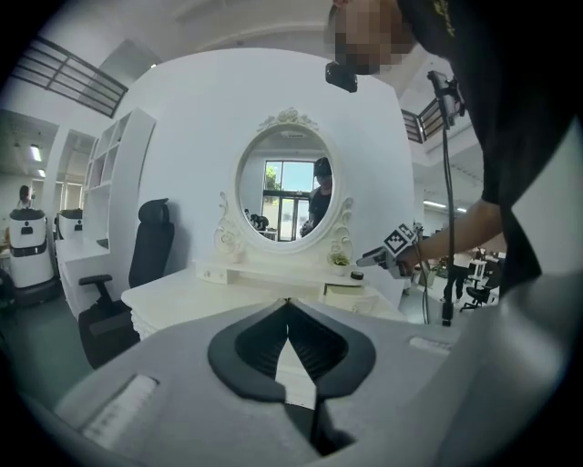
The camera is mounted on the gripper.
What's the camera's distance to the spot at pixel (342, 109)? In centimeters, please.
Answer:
About 57.7 centimeters.
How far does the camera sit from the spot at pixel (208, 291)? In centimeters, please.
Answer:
About 46.4 centimeters.
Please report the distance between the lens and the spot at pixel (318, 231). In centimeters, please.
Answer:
About 58.2 centimeters.
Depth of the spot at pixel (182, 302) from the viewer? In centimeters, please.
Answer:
About 36.1 centimeters.
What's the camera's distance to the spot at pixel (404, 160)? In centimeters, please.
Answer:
About 55.9 centimeters.
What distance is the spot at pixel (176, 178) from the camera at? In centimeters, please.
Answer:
About 70.6 centimeters.
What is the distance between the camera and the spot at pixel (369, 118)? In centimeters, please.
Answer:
About 56.4 centimeters.
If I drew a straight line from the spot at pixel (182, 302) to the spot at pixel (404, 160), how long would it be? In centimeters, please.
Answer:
About 116.7 centimeters.
